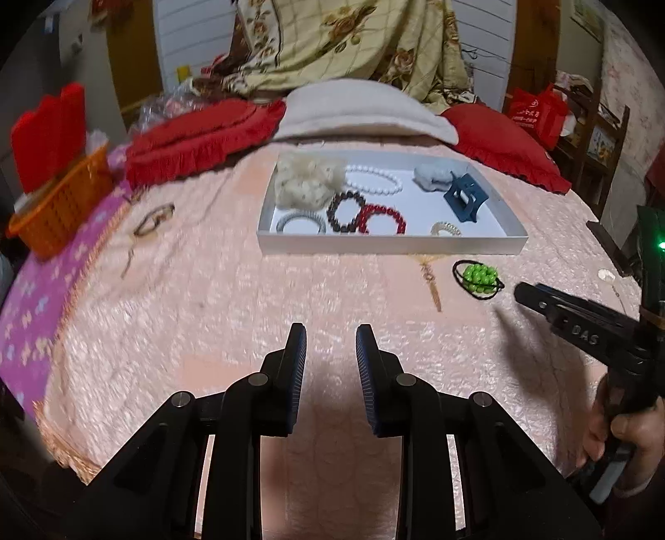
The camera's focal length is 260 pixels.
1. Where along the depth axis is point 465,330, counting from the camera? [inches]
8 in
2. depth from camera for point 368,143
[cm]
48 cm
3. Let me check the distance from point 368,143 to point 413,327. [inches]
16 in
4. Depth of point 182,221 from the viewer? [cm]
32 cm
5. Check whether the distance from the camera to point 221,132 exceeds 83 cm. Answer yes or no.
no
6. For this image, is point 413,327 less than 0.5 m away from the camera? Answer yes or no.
yes
